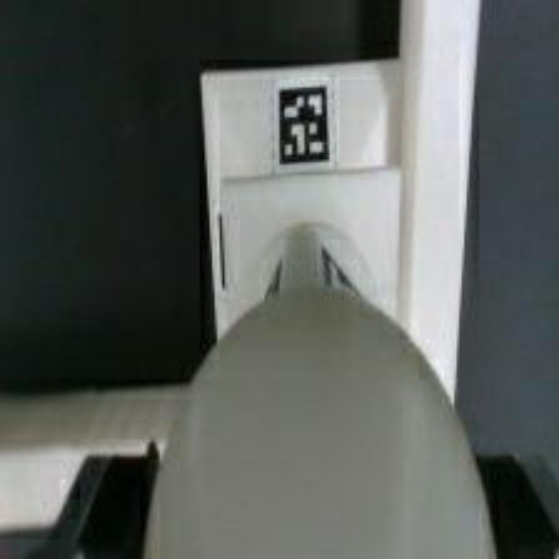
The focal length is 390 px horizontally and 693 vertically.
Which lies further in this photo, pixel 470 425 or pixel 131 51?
pixel 470 425

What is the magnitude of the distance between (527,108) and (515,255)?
0.039 m

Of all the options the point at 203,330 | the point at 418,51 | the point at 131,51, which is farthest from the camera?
the point at 203,330

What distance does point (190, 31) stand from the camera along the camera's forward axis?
0.569 ft

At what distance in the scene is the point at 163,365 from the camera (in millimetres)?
202

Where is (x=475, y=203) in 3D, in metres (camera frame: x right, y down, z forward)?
(0.091, -0.019, 0.188)

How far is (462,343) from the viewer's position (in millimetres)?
201

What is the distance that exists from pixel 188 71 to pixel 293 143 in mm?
53

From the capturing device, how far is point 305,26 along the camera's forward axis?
0.568 feet

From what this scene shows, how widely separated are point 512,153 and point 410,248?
0.209ft

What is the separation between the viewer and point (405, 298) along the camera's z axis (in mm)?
169

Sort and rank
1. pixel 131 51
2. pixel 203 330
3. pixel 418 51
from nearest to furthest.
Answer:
1. pixel 418 51
2. pixel 131 51
3. pixel 203 330

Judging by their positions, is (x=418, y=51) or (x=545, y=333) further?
(x=545, y=333)

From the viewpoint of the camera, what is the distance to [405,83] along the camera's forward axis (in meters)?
0.165

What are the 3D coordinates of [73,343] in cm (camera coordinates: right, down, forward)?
(-10.6, 1.9, 20.0)

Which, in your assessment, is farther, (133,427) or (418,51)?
(133,427)

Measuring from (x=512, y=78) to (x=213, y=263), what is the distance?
14.4 centimetres

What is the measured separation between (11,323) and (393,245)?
0.187 meters

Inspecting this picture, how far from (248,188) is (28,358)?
0.148 meters

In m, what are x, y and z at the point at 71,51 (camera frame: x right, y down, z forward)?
(-0.094, -0.056, 0.175)

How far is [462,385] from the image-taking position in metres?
0.205

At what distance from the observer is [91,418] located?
0.627 ft

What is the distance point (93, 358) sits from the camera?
202 millimetres
